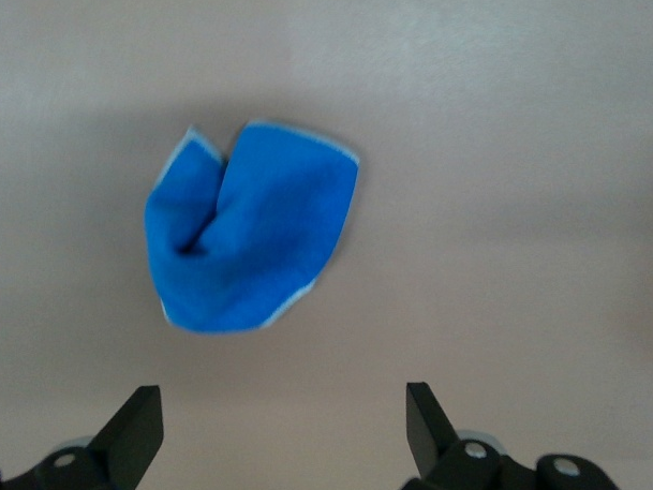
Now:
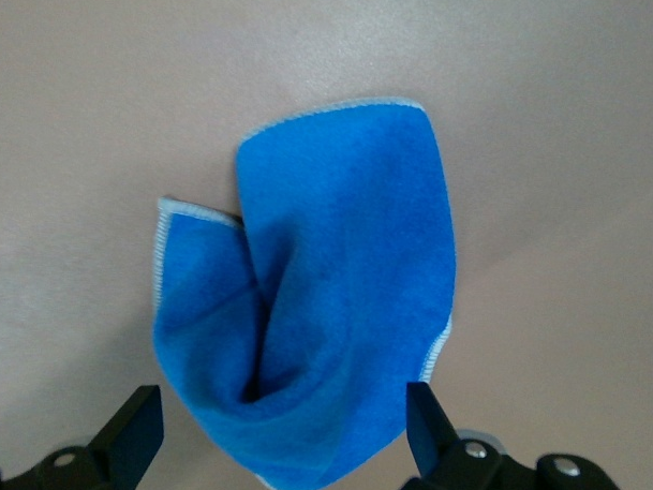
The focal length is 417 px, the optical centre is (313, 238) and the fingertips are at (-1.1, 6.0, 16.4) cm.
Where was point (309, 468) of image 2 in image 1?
[193, 306]
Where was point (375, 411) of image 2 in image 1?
[245, 307]
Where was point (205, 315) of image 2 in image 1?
[179, 204]
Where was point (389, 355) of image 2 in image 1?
[270, 282]
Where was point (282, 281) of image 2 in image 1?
[229, 207]
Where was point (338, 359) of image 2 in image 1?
[228, 259]
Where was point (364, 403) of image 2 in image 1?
[240, 296]
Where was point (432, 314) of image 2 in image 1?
[304, 273]
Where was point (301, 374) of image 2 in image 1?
[207, 255]
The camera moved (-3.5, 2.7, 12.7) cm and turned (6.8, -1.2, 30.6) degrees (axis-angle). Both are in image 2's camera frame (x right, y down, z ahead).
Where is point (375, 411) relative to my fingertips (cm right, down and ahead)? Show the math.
Same point in image 1: (245, 307)
Lens distortion: small
With the camera's turn undone = (245, 307) rotated by (-6.8, 1.2, -30.6) degrees = (311, 380)
Shift in x = 311 - 375 = -64 px
Pixels from centre = 311 - 313 = -2 px
Depth = (focal length * move right - pixels from centre * move ahead) / shift = (417 * (-3.5) - (-2) * 12.7) / (-64) = (-1459.5 - (-25.4)) / (-64) = -1434.1 / (-64) = 22.4 cm
Right of the camera = (x - centre x) * depth / focal length = (375 - 313) * 22.4 / 417 = 3.3 cm
Down from the camera = (y - centre y) * depth / focal length = (411 - 238) * 22.4 / 417 = 9.3 cm
From the fingertips = (right, down, depth) - fingertips = (3.3, 9.3, 22.4) - (-1.1, 6.0, 16.4) = (4.4, 3.3, 6.0) cm
If I closed now, would that point be between the fingertips? no
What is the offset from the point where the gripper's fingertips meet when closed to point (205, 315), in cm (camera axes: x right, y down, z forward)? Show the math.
Same point in image 1: (179, 204)
Lens distortion: small
With the camera's turn undone = (179, 204) rotated by (-6.8, 1.2, -30.6) degrees = (202, 322)
Shift in y = 322 - 315 = 7 px, too small to triangulate
Depth ≈ 18.5 cm
Right of the camera = (x - centre x) * depth / focal length = (205 - 313) * 18.5 / 417 = -4.8 cm
Down from the camera = (y - centre y) * depth / focal length = (315 - 238) * 18.5 / 417 = 3.4 cm
From the fingertips = (right, down, depth) - fingertips = (-4.8, 3.4, 18.5) - (-1.1, 6.0, 16.4) = (-3.7, -2.6, 2.1) cm
If I closed now, would that point be between the fingertips? no
